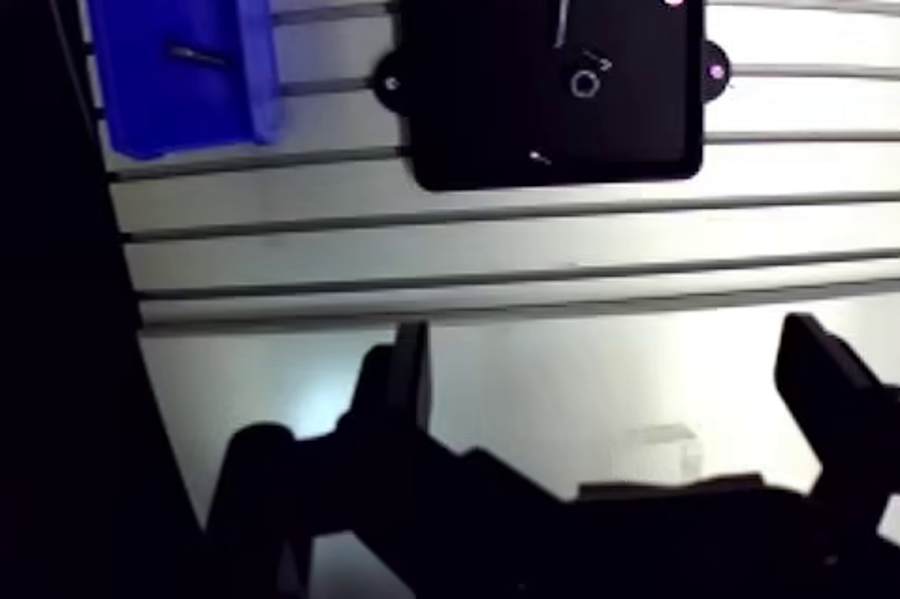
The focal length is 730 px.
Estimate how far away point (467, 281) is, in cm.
53.8
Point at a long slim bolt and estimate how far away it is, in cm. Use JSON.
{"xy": [563, 8], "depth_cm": 45.2}
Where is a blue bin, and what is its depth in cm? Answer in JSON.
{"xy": [138, 6], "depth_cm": 43.6}
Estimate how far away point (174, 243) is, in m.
0.521
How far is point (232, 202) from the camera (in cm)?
50.9
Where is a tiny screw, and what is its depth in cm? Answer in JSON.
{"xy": [539, 157], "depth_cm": 49.1}
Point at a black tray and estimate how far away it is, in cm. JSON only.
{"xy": [477, 117], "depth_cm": 48.1}
